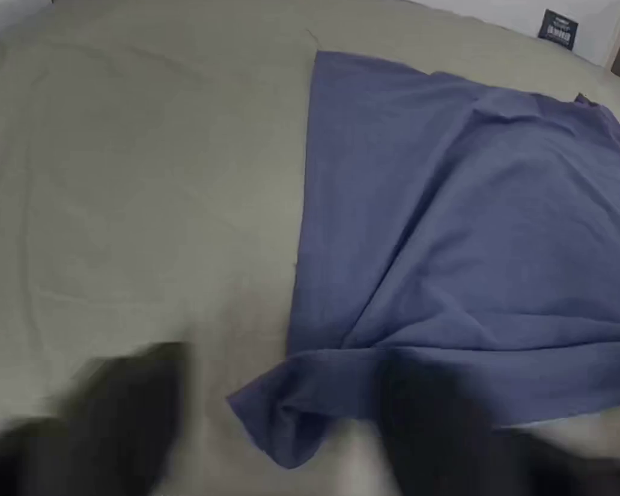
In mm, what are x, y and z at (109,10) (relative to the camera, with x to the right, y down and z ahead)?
(-461, -542, 562)

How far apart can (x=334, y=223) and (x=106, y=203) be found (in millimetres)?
189

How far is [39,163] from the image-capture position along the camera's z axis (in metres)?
0.265

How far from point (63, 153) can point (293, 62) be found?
1.034 ft

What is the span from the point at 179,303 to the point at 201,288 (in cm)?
1.8

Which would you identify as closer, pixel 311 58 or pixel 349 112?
pixel 349 112

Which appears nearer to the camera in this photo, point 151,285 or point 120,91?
point 151,285

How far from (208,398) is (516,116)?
460mm

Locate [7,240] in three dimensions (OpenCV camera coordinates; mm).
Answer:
(-254, 2, 212)

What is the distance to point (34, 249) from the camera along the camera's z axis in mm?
213

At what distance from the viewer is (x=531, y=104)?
401 mm

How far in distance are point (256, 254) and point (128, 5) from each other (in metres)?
0.775

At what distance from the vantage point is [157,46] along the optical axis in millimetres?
432

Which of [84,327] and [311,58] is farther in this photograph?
[311,58]

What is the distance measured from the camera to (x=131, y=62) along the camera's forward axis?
15.53 inches

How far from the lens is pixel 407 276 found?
0.766ft

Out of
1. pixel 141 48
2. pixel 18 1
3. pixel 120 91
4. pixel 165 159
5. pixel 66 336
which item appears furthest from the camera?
pixel 18 1

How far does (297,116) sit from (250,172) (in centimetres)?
10.0

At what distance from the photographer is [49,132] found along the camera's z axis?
0.292 metres

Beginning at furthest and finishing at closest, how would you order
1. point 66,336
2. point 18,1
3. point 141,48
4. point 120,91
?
point 18,1, point 141,48, point 120,91, point 66,336

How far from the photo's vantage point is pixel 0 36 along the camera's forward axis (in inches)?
19.11

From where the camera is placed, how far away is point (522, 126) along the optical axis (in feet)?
1.185

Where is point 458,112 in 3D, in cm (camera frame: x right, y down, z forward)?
(17.8, -15.3, 35.6)
